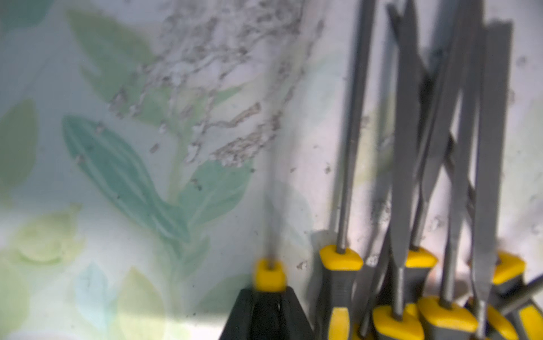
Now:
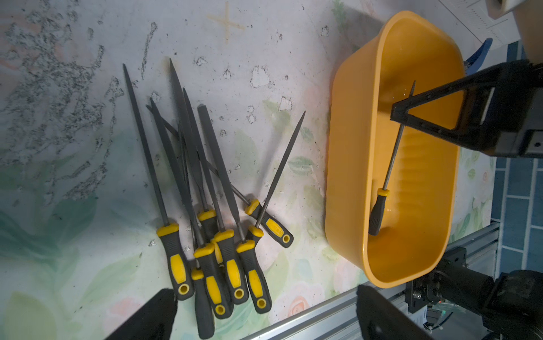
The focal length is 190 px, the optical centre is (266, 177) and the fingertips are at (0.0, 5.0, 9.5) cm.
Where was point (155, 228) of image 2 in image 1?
[315, 244]
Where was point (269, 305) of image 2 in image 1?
out of view
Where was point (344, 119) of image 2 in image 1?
out of view
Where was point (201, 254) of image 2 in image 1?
[396, 334]
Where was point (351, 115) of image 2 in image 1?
out of view
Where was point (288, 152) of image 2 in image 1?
out of view
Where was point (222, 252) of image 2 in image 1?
out of view
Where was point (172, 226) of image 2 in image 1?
[353, 258]
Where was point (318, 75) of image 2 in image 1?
out of view
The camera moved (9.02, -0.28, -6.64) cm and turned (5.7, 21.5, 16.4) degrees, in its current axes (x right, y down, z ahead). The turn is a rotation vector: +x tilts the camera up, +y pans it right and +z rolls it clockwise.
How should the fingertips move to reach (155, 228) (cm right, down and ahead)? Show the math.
Same point in image 1: (315, 244)
Lens distortion: small
Without the rotation = (315, 244) rotated by (-5.7, -21.5, -16.4) degrees = (263, 256)
Disparity in x = 263 - 155 = 108 px
Pixels from centre = 263 - 266 = -3 px
Depth = (focal length * move right - pixels from centre * move ahead) / disparity = (190 * 9.02 - (-3) * (-6.64)) / 108 = (1713.8 - 19.92) / 108 = 1693.88 / 108 = 15.7 cm
Right of the camera: about -9.2 cm
Down from the camera: about 3.8 cm
From the fingertips = (right, down, depth) - fingertips = (-9.2, 3.8, 15.7) - (0.0, 5.0, 9.5) = (-9.2, -1.2, 6.2) cm
Between the fingers? no
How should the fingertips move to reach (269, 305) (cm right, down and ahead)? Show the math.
Same point in image 1: out of view, so can't triangulate
Estimated depth: about 16.8 cm
Right of the camera: about 0.3 cm
Down from the camera: about 10.5 cm
From the fingertips = (right, down, depth) - fingertips = (0.3, 10.5, 16.8) - (0.0, 5.0, 9.5) = (0.3, 5.5, 7.3) cm
Between the fingers? no
